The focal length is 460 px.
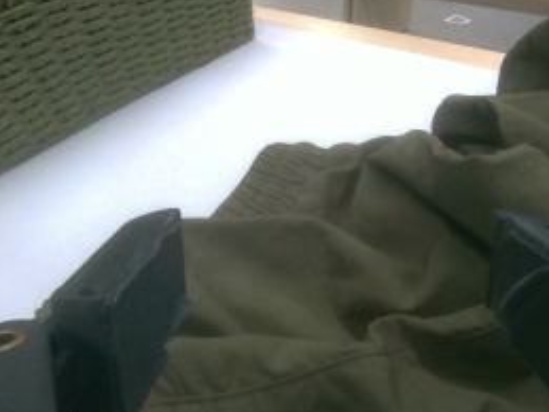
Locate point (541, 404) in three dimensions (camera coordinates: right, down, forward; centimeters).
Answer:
(9.1, 6.8, 15.3)

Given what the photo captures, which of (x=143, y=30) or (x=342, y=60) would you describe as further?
(x=342, y=60)

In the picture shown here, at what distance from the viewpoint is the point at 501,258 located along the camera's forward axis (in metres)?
0.090

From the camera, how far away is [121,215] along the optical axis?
308 mm

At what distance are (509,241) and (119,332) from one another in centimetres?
7.2

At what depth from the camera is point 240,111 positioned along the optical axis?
402mm

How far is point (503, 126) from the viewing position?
0.662 ft

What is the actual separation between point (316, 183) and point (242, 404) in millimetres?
116

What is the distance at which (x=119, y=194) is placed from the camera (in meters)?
0.326

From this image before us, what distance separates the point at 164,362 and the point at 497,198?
138 mm

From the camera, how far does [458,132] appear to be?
230 millimetres

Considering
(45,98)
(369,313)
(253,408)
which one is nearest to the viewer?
(253,408)

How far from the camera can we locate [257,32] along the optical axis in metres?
0.543

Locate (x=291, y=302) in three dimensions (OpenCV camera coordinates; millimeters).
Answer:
(7, 39, 186)

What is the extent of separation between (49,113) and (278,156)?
21.2 centimetres

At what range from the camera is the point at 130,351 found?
73mm

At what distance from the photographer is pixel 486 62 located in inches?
19.28

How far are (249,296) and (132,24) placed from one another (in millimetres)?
310

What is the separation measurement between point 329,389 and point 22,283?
205 mm

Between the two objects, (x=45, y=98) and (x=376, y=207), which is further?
(x=45, y=98)

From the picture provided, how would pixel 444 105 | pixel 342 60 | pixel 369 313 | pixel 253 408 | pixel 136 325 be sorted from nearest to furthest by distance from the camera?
1. pixel 136 325
2. pixel 253 408
3. pixel 369 313
4. pixel 444 105
5. pixel 342 60

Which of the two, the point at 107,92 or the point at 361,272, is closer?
the point at 361,272

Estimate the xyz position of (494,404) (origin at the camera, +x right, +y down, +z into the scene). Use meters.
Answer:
(0.073, 0.066, 0.149)
